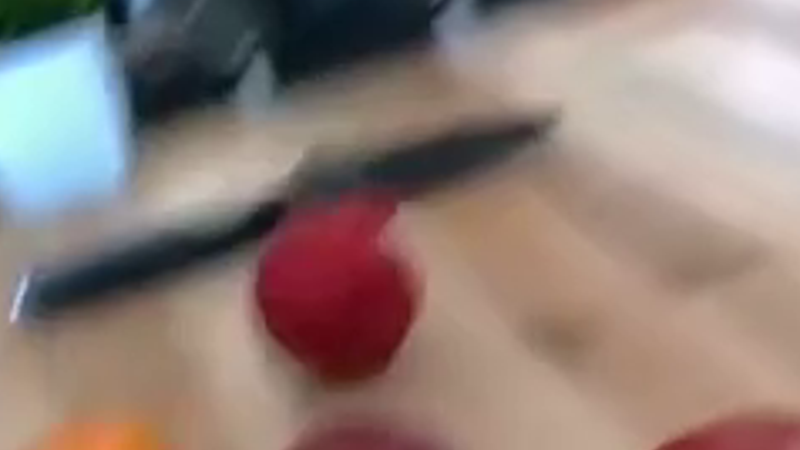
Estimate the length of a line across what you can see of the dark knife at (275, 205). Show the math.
Actual span ≈ 20.4 cm
Edges: (17, 292), (546, 114)
Span in the image = sqrt((546 - 17)^2 + (292 - 114)^2) = 558 px
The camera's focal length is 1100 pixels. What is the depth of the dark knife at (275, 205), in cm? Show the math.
Distance = focal length * actual span / span in the image = 1100 * 20.4 / 558 = 40.2 cm
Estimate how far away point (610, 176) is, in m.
0.38
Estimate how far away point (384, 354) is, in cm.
30.6
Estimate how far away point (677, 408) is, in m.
0.27
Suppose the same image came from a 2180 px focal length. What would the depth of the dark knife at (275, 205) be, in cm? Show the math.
Distance = focal length * actual span / span in the image = 2180 * 20.4 / 558 = 79.7 cm
